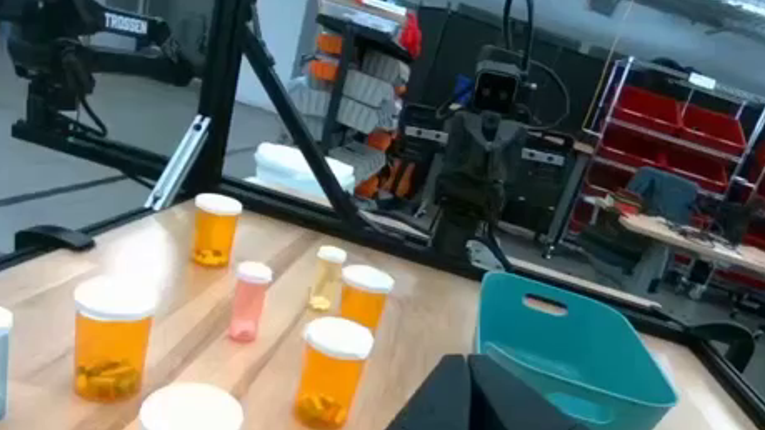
the pink bottle at (254, 272) ahead of fingertips along the approach axis	0.301 m
gripper move toward the white cap at (192, 415)	left: 0.111 m, down: 0.087 m and forward: 0.112 m
